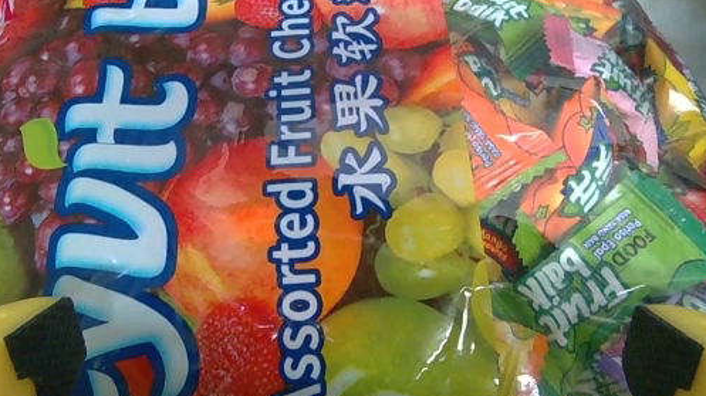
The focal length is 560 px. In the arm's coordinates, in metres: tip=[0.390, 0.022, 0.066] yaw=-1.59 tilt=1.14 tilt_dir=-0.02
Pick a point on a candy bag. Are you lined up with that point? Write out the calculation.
Candy bag: pixel (257, 151)
Where the gripper would land if lowered vertically: (351, 351)
Offset right in the picture ~ -0.020 m
Offset up in the picture ~ 0.038 m
Picture right, in the arm's axes = (cos(yaw), sin(yaw)) = (cos(-1.59), sin(-1.59)) = (-0.019, -1.000)
Picture up, in the arm's axes = (-sin(yaw), cos(yaw)) = (1.000, -0.019)
Move = offset right * picture right + offset up * picture up = -0.020 * (-0.019, -1.000) + 0.038 * (1.000, -0.019) = (0.038, 0.019) m
Goal = tip + move = (0.390, 0.022) + (0.038, 0.019) = (0.428, 0.041) m
Length of the move = sqrt(0.038**2 + 0.019**2) = 0.042 m
Lined up (within 0.02 m)? 0.042 >= 0.02, so no
